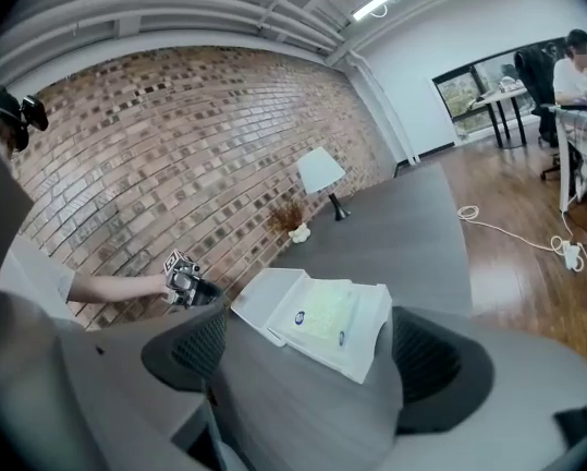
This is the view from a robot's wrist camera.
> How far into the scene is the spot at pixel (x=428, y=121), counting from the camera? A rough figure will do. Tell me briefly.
Maybe 208 cm.
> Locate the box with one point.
(x=328, y=312)
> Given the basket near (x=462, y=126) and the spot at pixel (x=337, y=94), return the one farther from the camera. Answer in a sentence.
I can't find the basket in this picture.
